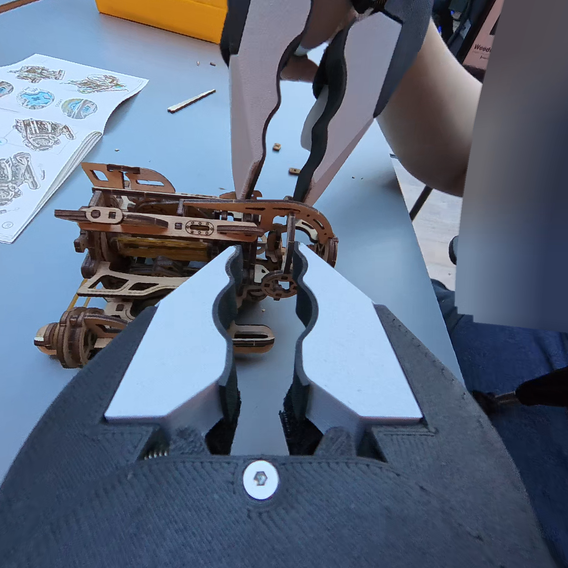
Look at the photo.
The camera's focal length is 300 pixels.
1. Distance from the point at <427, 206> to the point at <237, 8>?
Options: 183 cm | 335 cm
183 cm
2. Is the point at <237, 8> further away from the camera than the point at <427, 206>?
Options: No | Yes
No
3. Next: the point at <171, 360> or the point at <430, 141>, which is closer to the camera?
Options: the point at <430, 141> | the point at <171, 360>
the point at <171, 360>
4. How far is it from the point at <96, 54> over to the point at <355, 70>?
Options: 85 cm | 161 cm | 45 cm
45 cm
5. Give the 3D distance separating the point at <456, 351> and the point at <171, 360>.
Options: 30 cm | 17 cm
30 cm
